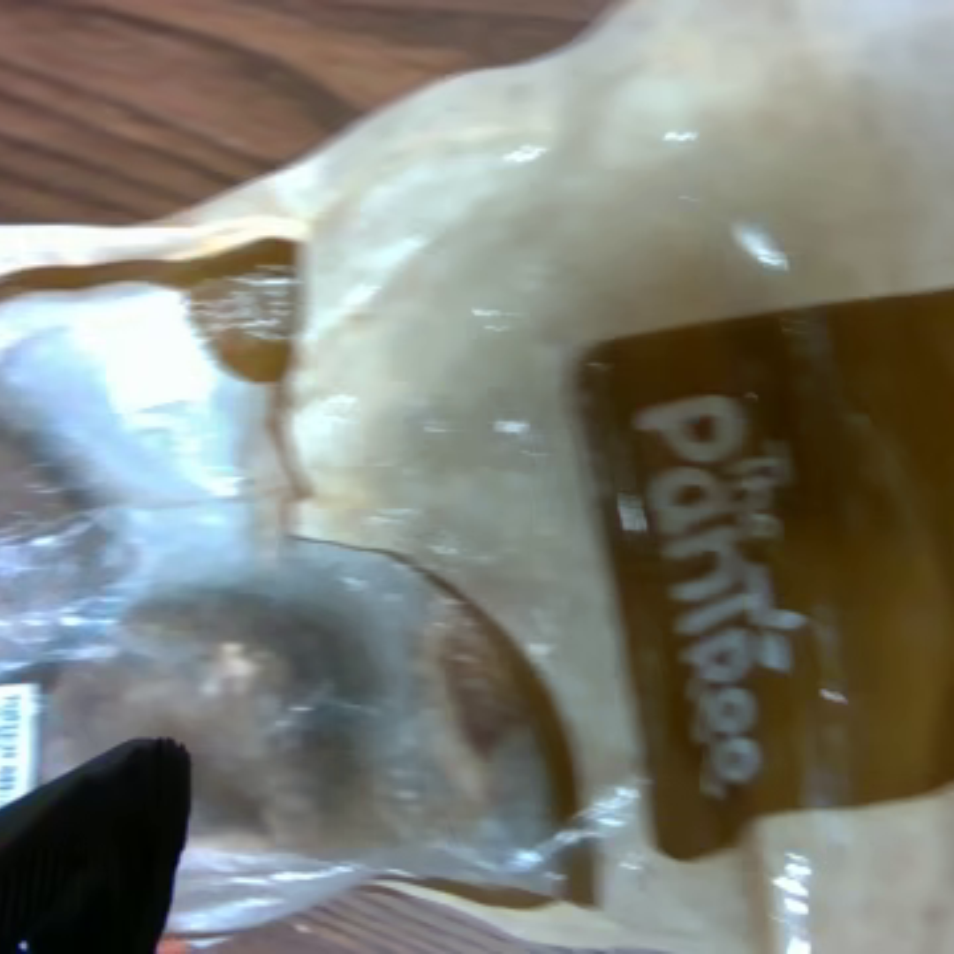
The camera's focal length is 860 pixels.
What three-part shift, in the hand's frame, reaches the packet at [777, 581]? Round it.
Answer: The hand-frame displacement from the fingertips to the packet at [777, 581] is 3 cm to the right, 0 cm up and 4 cm forward.
